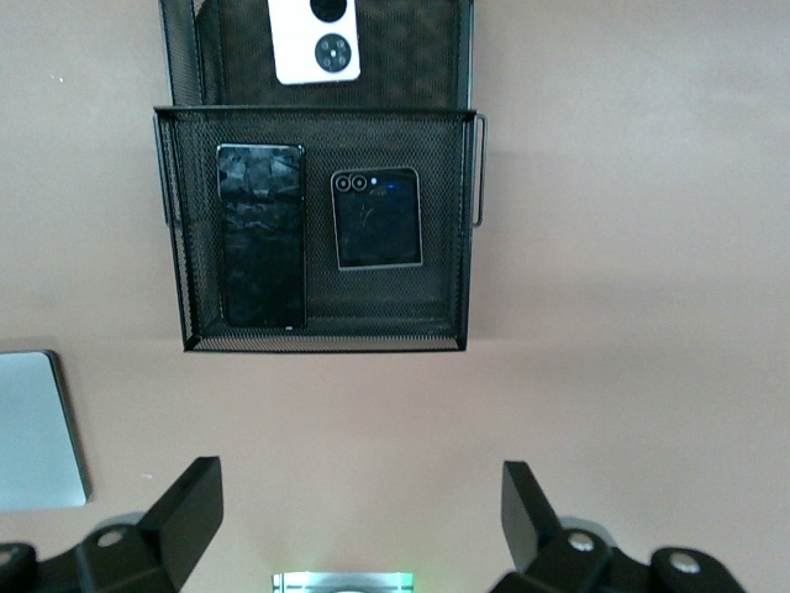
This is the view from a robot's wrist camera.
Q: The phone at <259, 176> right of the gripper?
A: no
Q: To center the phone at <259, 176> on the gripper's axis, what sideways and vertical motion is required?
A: 3.9 in left; 5.2 in up
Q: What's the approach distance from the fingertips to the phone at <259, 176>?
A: 9.5 in
